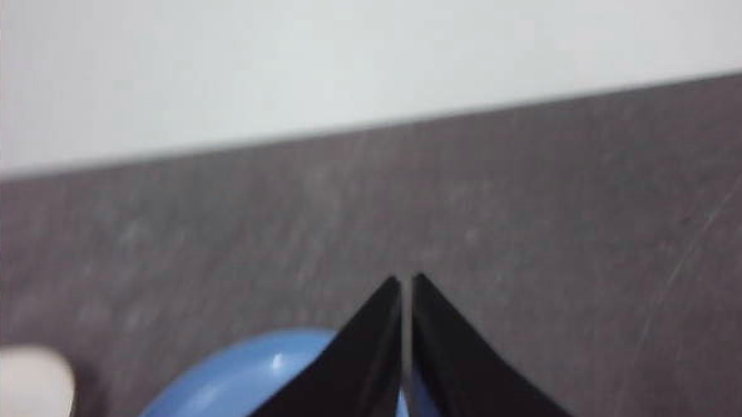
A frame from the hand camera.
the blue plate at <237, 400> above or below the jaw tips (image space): below
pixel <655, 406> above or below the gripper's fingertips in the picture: below
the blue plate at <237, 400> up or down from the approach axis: down
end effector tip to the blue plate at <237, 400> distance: 354 mm
